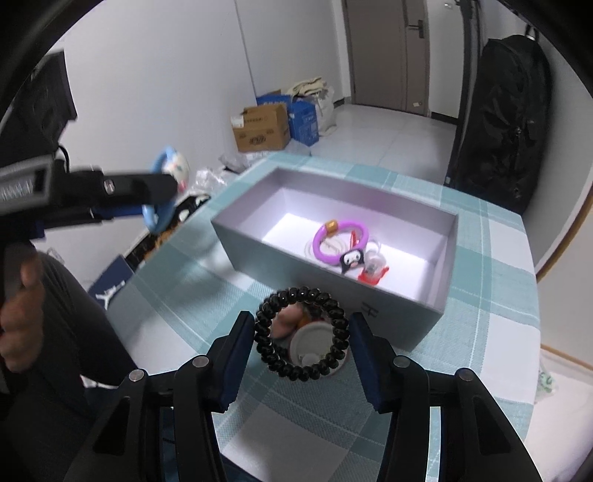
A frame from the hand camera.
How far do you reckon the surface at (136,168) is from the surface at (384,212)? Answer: ~1011 mm
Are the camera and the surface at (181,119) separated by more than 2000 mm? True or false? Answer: False
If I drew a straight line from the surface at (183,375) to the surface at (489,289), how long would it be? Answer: ~243 mm
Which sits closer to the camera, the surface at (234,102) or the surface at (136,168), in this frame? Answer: The surface at (136,168)
